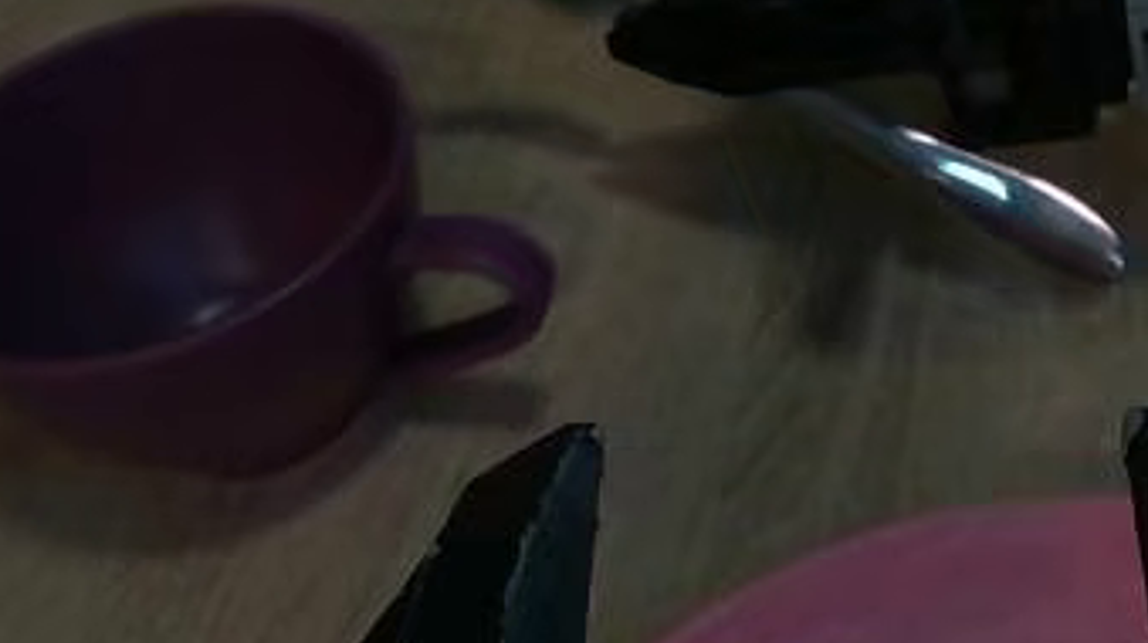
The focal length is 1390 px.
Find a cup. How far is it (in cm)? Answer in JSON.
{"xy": [160, 238], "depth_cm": 31.4}
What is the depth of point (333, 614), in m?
0.273
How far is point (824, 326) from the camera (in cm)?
31.3
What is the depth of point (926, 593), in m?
0.246
